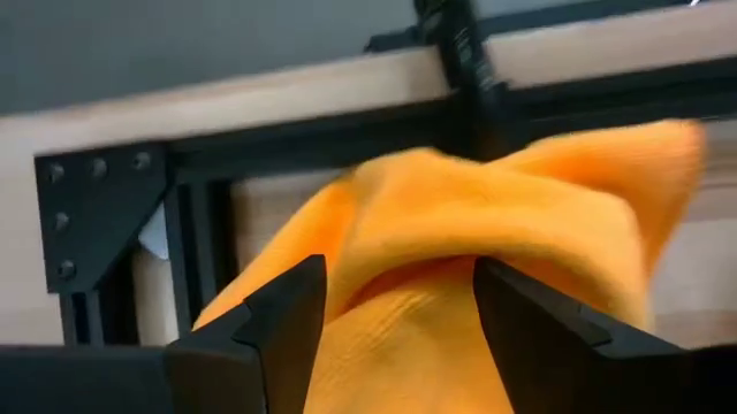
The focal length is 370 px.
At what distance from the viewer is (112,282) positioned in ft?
0.497

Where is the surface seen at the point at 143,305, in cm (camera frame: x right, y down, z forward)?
(-9.7, 4.1, 15.8)

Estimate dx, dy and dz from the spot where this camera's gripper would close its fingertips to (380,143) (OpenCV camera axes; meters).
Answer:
(-0.007, -0.042, 0.019)

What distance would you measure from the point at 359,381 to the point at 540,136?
95 millimetres

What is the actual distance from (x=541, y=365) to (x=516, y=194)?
45mm

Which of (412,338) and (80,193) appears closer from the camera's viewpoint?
(412,338)

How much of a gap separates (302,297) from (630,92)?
0.123 m

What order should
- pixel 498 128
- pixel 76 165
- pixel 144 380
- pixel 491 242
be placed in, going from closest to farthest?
pixel 144 380 < pixel 491 242 < pixel 498 128 < pixel 76 165

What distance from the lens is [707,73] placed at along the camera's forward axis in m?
0.118

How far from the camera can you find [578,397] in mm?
63

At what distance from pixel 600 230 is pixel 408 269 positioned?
0.173 feet

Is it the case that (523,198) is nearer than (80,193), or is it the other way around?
(523,198)

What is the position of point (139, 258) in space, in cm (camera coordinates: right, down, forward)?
(-9.7, 2.0, 15.6)

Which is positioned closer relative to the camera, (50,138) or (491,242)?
(491,242)

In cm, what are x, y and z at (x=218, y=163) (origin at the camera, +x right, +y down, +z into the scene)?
(-5.8, -1.8, 14.1)

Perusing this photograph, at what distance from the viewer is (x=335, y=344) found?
9.9 cm

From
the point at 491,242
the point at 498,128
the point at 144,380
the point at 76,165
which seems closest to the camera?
the point at 144,380

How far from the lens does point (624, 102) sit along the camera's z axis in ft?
0.402

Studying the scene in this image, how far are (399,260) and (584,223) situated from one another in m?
0.051

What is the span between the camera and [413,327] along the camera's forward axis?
0.327 feet

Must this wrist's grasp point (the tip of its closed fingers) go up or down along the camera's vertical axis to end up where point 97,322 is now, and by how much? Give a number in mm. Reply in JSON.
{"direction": "down", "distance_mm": 26}

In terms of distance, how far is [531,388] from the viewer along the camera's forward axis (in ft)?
0.253

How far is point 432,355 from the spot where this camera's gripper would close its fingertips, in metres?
0.023

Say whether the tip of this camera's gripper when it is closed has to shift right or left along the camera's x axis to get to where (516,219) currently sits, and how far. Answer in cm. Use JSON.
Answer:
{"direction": "right", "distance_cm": 2.7}

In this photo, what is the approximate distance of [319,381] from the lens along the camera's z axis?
0.101 m

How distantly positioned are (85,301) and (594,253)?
0.182m

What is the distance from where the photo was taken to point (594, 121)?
0.398ft
